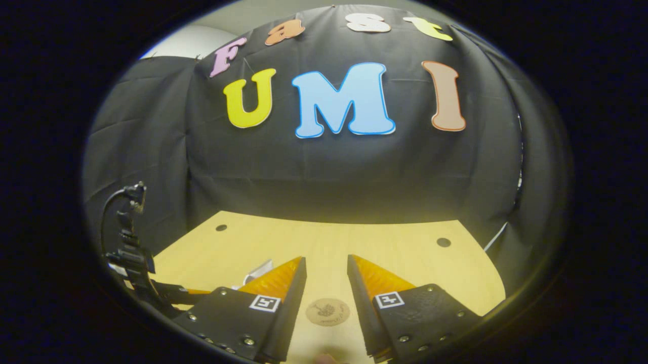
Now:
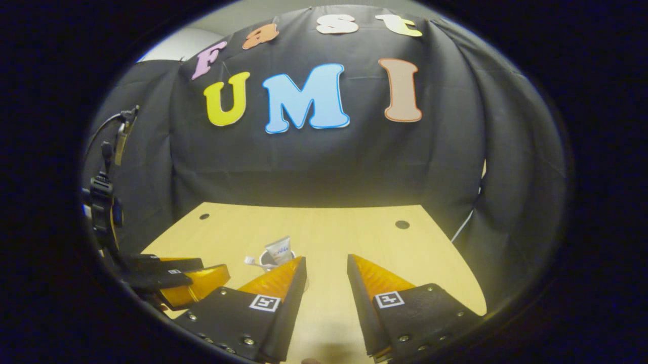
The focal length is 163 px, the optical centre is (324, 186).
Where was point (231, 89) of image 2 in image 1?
[255, 87]
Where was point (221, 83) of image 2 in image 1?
[244, 80]
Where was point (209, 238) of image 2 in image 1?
[226, 254]
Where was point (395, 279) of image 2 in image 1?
on the gripper
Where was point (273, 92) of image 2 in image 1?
[305, 92]
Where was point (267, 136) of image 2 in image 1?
[297, 141]
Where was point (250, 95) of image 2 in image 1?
[277, 95]
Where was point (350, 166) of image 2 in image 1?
[393, 178]
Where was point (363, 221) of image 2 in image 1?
[404, 240]
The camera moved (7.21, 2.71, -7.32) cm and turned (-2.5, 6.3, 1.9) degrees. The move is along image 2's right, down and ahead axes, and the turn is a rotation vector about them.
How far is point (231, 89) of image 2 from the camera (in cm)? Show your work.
Same point in image 1: (255, 87)
Lens distortion: too large to triangulate
Depth: about 56.0 cm
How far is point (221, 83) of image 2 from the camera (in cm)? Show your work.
Same point in image 1: (244, 80)
Lens distortion: too large to triangulate
Depth: about 55.0 cm
